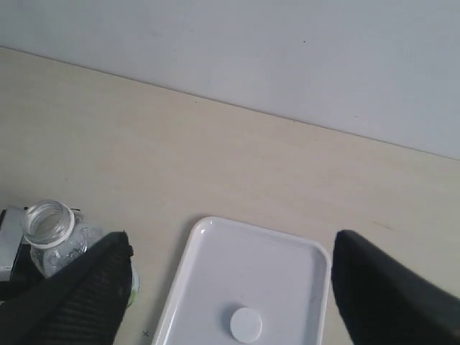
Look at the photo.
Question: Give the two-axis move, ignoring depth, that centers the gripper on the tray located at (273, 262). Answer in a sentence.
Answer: The move is 0.063 meters to the right and 0.230 meters down.

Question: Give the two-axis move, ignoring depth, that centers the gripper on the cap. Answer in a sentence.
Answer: The move is 0.022 meters to the right and 0.272 meters down.

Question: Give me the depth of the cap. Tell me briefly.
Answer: Depth: 0.439 meters.

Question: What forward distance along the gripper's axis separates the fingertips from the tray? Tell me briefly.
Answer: 0.305 meters.

